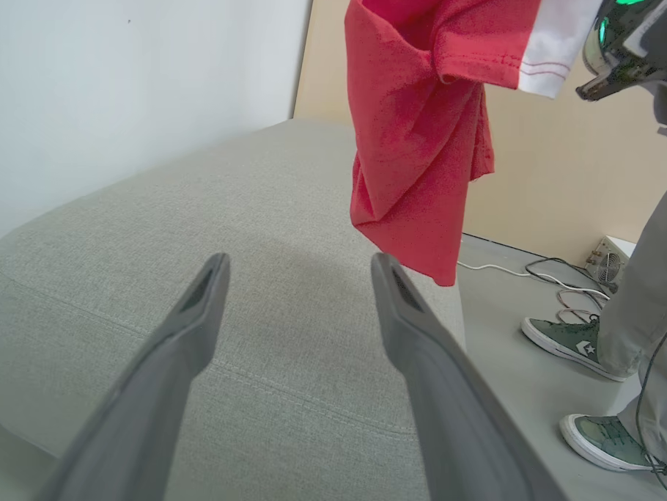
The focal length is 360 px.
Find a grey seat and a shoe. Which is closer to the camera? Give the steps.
Grey seat: at (298, 428), depth ≈ 29.2 cm
Shoe: at (598, 437), depth ≈ 65.3 cm
Compare the depths: 29.2 < 65.3
Closer: grey seat
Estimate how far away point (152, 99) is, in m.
0.719
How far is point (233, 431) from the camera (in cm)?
29.9
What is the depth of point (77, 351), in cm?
32.3
